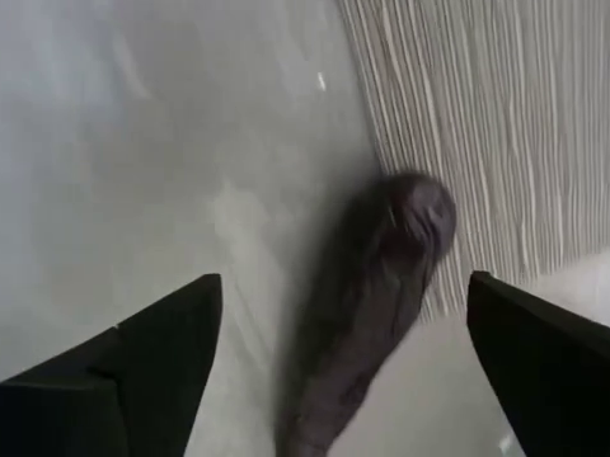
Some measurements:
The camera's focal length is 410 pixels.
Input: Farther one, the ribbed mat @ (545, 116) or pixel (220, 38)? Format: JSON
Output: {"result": "ribbed mat @ (545, 116)"}
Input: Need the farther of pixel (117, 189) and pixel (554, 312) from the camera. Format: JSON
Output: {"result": "pixel (117, 189)"}
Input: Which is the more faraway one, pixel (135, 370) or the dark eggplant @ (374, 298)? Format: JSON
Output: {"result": "dark eggplant @ (374, 298)"}
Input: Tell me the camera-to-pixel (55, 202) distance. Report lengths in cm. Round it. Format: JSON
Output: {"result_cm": 14}
